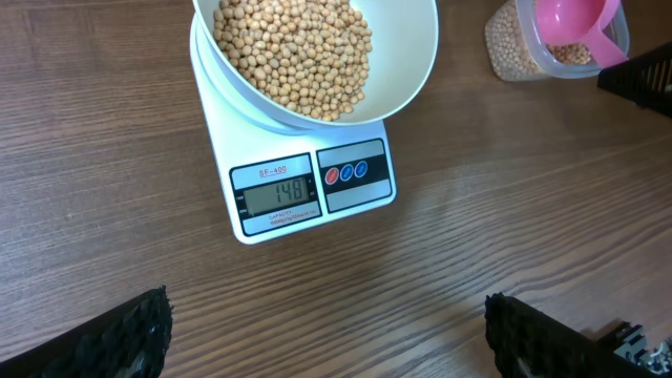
Checking: how far is the surface at (100, 345) from my camera right now?
1: 24 mm
2: 68 mm
3: 41 mm
4: 114 mm
2

Checking: how far is the surface at (227, 70) from my camera right now?
1: 384 mm
2: 193 mm
3: 49 mm
4: 97 mm
2

Checking: how far is the surface at (639, 141) from my camera right now?
1: 286 mm
2: 511 mm
3: 159 mm
2

Checking: how far is the surface at (46, 334) from my camera right now?
1: 127 mm
2: 227 mm
2

Checking: how far is the surface at (285, 240) from my camera right now?
1: 294 mm
2: 543 mm
1

Checking: how far is the surface at (590, 208) from my camera right now?
1: 453 mm
2: 263 mm
1

Camera-to-surface at (486, 201) range?
1: 385 mm
2: 177 mm
1

